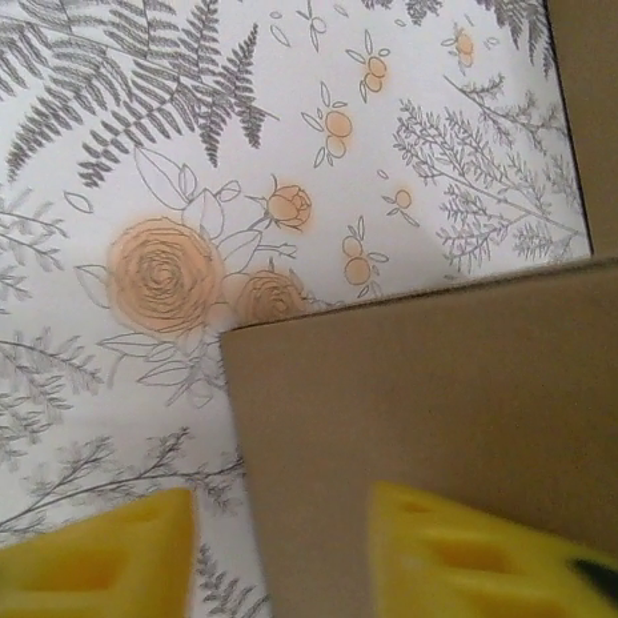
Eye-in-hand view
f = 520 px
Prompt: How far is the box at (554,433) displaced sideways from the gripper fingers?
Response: The left/right displacement of the box at (554,433) relative to the tool tip is 1.5 inches right.

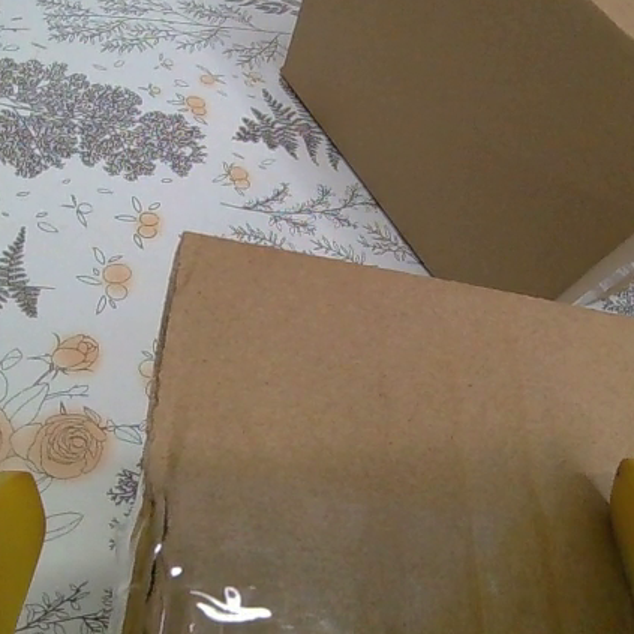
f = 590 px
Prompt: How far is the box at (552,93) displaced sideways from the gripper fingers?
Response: The left/right displacement of the box at (552,93) relative to the tool tip is 3.7 inches right.

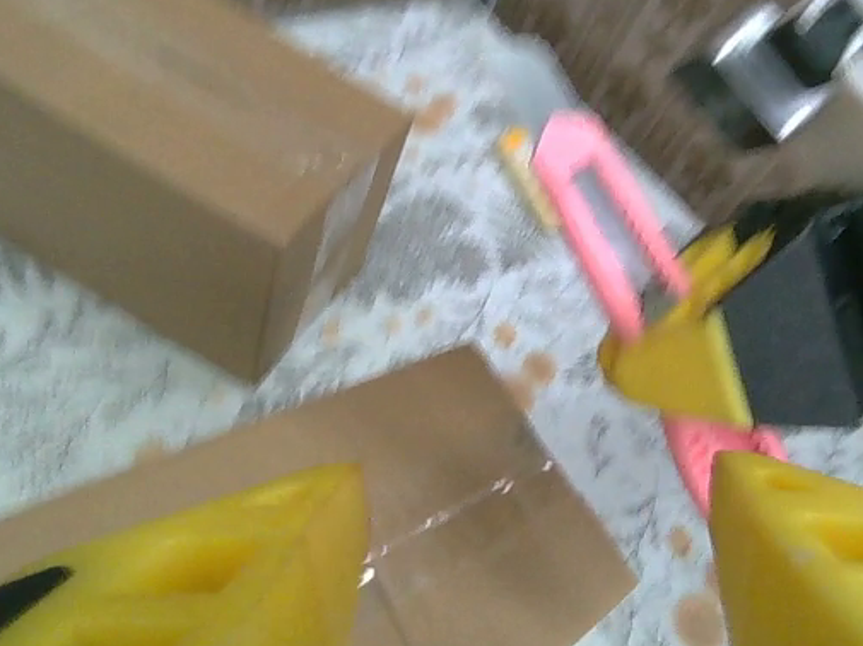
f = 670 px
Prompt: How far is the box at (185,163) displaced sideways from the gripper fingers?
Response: The left/right displacement of the box at (185,163) relative to the tool tip is 6.6 inches left.

